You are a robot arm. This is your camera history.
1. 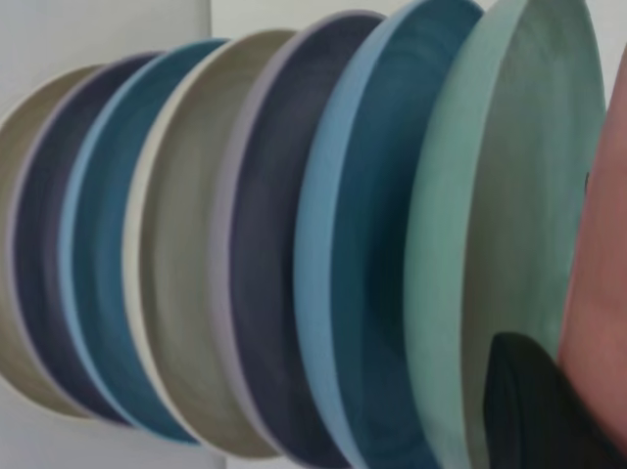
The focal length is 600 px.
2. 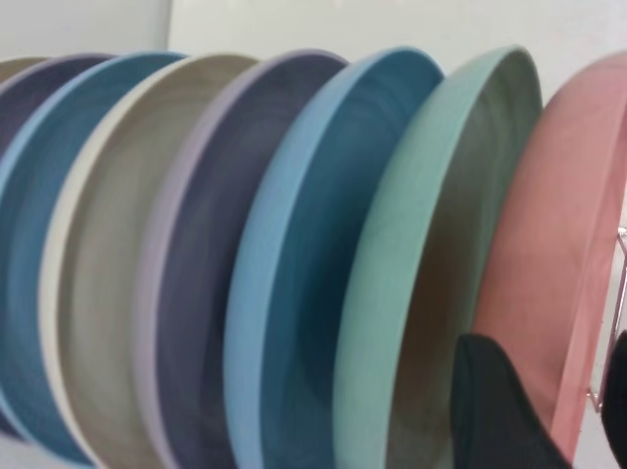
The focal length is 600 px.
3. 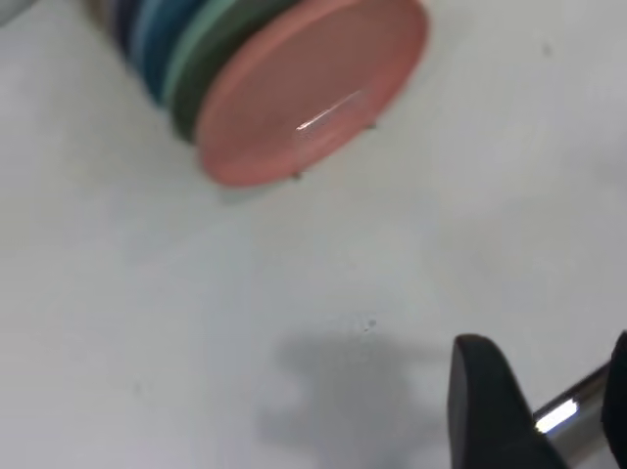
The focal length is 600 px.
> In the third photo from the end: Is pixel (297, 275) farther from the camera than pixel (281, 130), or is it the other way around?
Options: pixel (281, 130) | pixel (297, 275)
pixel (281, 130)
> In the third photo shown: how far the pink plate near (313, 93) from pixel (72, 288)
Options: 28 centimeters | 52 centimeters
28 centimeters
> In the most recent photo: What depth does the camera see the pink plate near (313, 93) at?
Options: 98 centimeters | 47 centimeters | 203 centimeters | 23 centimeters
47 centimeters
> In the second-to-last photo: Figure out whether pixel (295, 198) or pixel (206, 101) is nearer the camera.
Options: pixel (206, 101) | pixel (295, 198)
pixel (295, 198)
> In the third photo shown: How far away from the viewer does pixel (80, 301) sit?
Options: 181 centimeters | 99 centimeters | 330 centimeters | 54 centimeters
54 centimeters
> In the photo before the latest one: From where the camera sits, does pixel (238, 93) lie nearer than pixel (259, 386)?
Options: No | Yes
No
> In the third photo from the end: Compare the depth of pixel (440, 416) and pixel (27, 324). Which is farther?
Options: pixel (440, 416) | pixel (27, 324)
pixel (27, 324)
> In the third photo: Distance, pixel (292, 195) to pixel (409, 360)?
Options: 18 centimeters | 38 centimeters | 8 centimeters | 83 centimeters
18 centimeters
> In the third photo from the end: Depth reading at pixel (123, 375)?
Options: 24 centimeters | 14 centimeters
24 centimeters
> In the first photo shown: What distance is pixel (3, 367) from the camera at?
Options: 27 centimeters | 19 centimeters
27 centimeters
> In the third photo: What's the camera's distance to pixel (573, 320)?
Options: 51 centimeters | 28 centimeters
51 centimeters
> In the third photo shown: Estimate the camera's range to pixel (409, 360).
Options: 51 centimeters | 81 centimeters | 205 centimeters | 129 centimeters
51 centimeters
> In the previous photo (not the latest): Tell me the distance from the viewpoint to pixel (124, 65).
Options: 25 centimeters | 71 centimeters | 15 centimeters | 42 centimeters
25 centimeters
